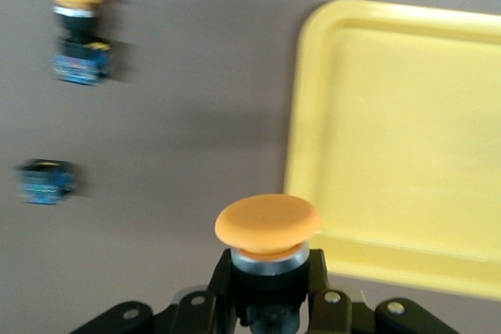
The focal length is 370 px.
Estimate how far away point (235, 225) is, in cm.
13.3
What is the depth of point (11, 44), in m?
0.356
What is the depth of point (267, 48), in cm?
32.6
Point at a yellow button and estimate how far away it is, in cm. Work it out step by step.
Location: (264, 223)
Opposite edges: (216, 224), (320, 224)
Span in the image = 320 - 216 = 104 px
Real span ≈ 3.9 cm
Depth = focal length × real span / span in the image = 370 × 3.9 / 104 = 13.9 cm
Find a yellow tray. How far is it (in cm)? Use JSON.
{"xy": [443, 138], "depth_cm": 33.7}
